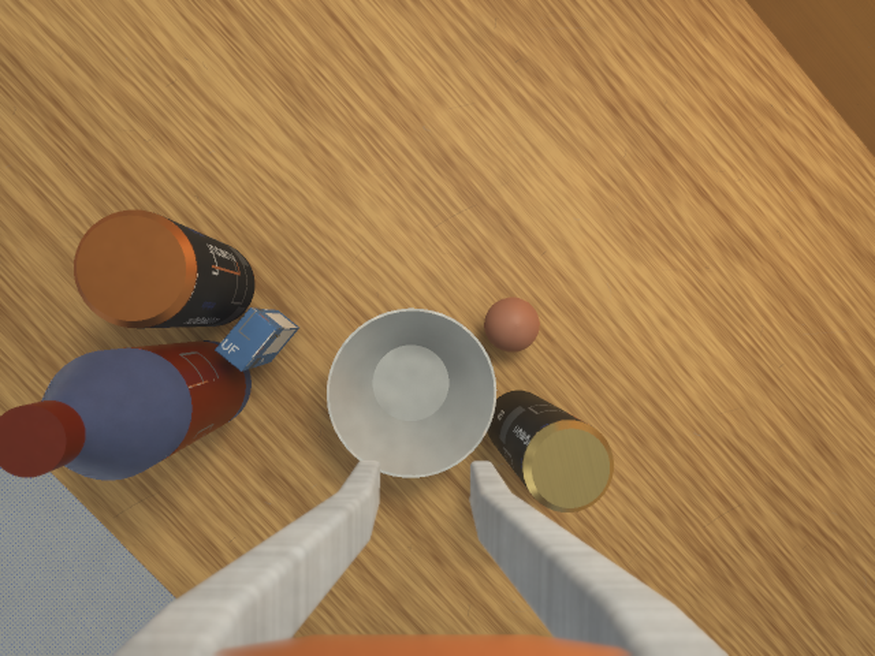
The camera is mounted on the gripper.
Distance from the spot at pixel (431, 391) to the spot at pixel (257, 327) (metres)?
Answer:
~0.147 m
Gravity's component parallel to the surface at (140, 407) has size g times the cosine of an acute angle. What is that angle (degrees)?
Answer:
~29°
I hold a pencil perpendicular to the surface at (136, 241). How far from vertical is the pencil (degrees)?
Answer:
~0°
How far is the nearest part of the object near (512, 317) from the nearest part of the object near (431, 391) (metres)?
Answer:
~0.024 m
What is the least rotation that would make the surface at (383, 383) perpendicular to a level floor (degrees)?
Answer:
~90°
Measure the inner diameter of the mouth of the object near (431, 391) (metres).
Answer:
~0.114 m
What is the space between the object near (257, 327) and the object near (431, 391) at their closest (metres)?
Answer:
~0.040 m
